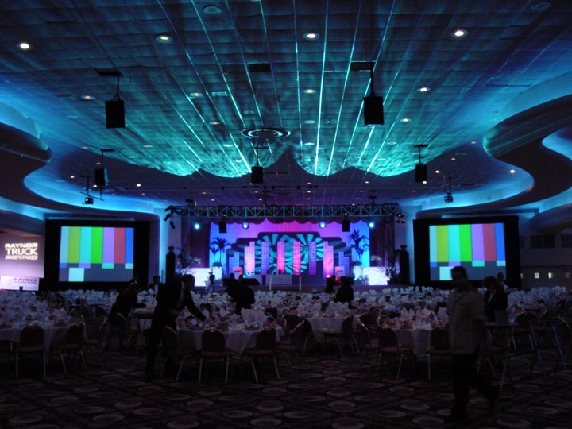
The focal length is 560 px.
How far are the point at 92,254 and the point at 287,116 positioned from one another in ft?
55.2

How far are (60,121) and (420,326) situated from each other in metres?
7.87

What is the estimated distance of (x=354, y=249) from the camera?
26750 millimetres

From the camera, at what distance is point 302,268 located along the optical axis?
2705 centimetres

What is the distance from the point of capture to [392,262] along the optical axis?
2472cm

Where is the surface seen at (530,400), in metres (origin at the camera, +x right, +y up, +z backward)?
(2.78, -2.11, -6.36)

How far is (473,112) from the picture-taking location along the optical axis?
1064 centimetres

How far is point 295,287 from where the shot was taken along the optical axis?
23891 mm

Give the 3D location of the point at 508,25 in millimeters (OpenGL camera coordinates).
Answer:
(2735, 2324, -6875)

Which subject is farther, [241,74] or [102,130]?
[102,130]

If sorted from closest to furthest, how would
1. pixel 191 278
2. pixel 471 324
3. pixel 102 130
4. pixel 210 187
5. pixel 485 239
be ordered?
1. pixel 471 324
2. pixel 191 278
3. pixel 102 130
4. pixel 210 187
5. pixel 485 239

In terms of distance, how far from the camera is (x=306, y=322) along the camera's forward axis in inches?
401

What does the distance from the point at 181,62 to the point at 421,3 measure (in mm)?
3503

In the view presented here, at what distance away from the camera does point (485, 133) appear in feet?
39.2

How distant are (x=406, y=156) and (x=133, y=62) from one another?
27.6 feet

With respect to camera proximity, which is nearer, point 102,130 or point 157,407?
point 157,407

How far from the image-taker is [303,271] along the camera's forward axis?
2698 centimetres

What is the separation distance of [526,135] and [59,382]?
878 centimetres

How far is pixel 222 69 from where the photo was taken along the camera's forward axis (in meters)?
8.32

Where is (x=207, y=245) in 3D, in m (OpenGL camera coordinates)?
(-3.71, -1.49, -26.50)

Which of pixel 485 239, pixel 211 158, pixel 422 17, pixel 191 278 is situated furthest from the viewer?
pixel 485 239

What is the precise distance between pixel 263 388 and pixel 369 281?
60.2ft

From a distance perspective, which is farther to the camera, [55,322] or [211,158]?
[211,158]
